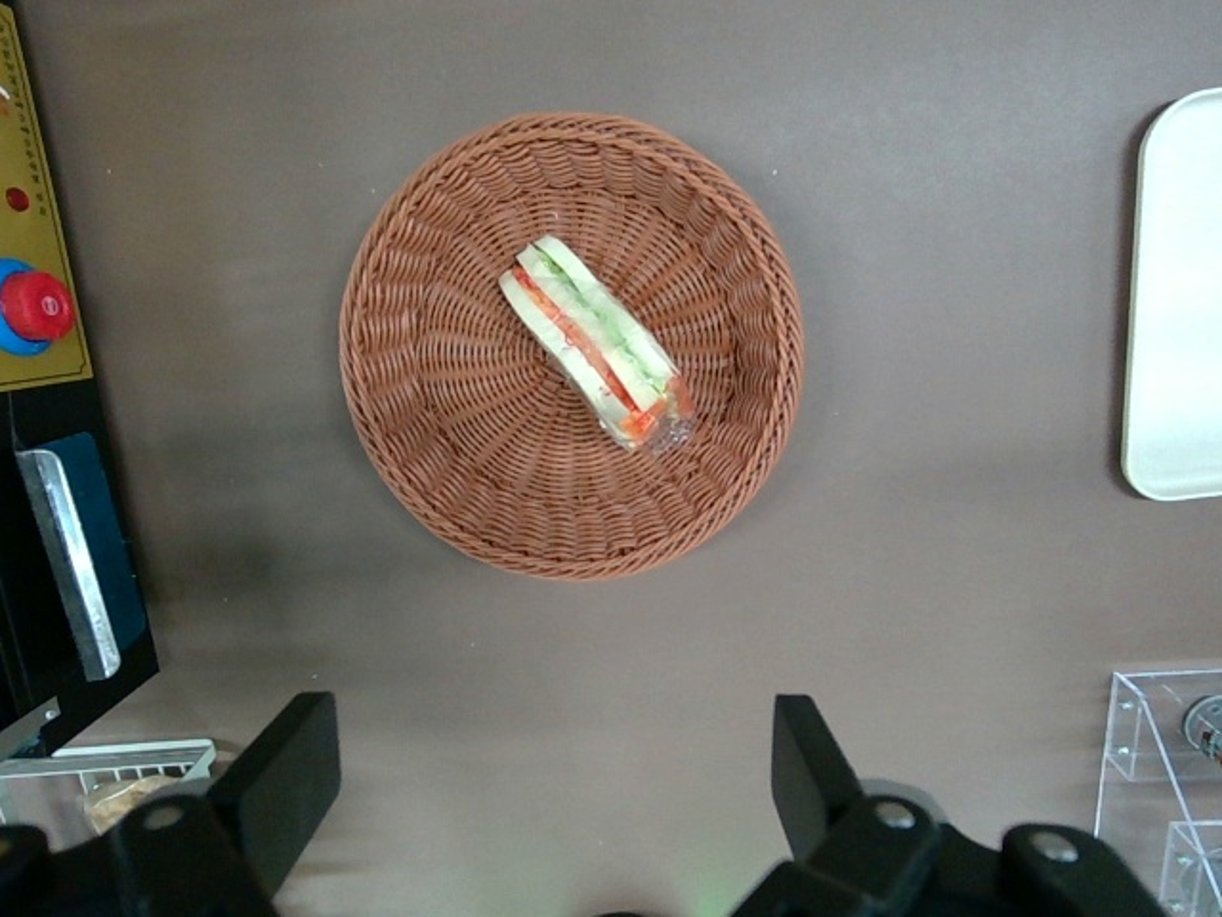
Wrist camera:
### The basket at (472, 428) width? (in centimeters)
29 centimeters

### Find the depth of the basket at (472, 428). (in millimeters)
526 millimeters

